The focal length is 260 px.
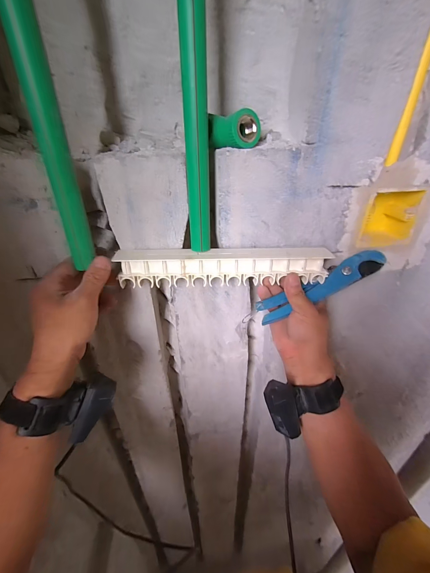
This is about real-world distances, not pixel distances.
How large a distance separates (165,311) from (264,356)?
0.687 ft

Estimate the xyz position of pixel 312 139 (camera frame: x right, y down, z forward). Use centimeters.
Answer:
(11.0, -16.7, 29.1)

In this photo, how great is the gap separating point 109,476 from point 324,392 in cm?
56.3

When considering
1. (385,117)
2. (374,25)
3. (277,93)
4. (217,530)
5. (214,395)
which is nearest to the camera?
(374,25)

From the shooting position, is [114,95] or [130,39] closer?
[130,39]

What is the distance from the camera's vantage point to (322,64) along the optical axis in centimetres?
25.4

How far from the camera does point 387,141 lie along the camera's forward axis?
1.001 ft

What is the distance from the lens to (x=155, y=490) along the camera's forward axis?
707mm

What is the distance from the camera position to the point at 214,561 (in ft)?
3.277

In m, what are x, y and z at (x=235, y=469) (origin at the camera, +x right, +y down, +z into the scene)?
(0.054, 0.485, 0.678)

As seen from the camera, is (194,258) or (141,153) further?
(194,258)

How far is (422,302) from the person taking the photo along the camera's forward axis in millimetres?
442

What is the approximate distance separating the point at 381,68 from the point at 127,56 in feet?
0.933

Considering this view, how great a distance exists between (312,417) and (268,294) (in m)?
0.172

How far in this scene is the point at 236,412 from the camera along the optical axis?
0.545 metres

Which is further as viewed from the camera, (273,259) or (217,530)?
(217,530)

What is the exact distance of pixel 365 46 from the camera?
252 mm

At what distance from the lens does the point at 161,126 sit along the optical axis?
0.342 meters

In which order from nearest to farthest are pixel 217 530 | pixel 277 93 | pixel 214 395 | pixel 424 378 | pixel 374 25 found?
pixel 374 25, pixel 277 93, pixel 214 395, pixel 424 378, pixel 217 530

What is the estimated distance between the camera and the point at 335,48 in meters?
0.249

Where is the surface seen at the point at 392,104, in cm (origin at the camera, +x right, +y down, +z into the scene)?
(19.7, -20.2, 28.3)

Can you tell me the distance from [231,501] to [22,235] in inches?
36.10

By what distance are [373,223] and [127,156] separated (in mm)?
377
